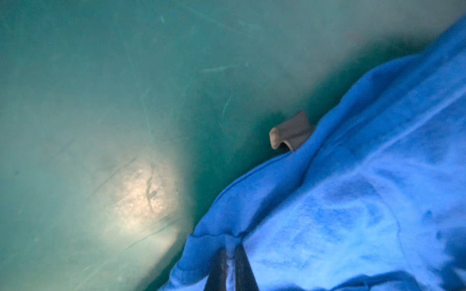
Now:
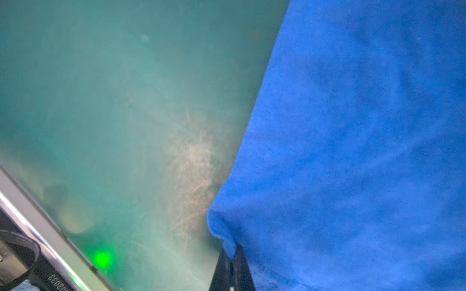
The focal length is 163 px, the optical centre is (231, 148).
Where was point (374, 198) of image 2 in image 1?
out of view
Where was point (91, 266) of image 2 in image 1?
out of view
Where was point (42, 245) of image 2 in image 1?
out of view
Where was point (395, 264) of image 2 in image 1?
out of view
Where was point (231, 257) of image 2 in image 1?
on the gripper
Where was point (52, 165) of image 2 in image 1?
out of view
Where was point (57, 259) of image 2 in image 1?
out of view
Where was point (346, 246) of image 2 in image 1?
out of view
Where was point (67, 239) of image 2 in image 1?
out of view
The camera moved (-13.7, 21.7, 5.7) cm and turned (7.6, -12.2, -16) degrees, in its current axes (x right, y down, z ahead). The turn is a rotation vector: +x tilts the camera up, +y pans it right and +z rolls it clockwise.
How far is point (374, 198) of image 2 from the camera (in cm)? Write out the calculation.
In image 1: out of view, so can't triangulate
Depth by eye ≈ 8.0 cm
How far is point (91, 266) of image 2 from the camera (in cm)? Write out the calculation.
In image 1: out of view, so can't triangulate
Depth by eye ≈ 12.6 cm
